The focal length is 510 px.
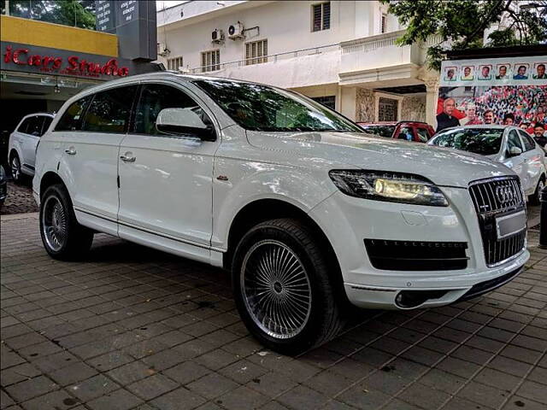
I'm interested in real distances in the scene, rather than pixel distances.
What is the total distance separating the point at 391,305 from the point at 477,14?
1145 cm

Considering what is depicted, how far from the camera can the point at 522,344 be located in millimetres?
3471

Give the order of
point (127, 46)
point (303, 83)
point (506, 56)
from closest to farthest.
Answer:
point (127, 46), point (506, 56), point (303, 83)

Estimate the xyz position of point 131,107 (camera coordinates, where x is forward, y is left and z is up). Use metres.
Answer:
(4.60, 1.29, 0.89)

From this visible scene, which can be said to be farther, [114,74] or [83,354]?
[114,74]

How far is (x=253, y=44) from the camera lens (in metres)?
27.2

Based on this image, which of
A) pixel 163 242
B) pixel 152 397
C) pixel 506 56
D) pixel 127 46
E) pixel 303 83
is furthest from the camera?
pixel 303 83

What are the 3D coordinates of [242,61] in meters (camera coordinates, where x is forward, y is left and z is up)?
(26.78, 1.65, 7.58)

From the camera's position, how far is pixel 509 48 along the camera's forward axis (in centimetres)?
1038

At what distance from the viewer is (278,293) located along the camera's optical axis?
11.0 feet

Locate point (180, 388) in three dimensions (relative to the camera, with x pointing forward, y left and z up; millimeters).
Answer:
(2809, 515, -1018)

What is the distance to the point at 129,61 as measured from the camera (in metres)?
7.01

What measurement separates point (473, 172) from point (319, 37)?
22786mm

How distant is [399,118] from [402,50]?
5.97m

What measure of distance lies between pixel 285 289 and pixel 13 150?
11.3 meters

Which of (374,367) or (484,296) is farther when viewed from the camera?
(484,296)

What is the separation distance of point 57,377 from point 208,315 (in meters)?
1.30

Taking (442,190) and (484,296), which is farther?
(484,296)

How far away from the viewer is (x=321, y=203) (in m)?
2.97

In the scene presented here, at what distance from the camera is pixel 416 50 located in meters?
19.8

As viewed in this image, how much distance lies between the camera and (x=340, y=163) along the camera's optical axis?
2998 millimetres

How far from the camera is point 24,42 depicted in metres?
3.33

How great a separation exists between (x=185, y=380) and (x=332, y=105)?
71.6ft
